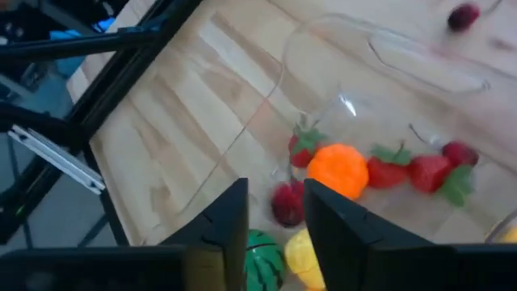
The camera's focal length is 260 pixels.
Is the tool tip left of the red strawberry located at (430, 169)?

Yes

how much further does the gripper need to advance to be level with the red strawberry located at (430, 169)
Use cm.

8.6 cm

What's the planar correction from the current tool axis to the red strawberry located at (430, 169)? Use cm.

12.3 cm right and 3.3 cm down

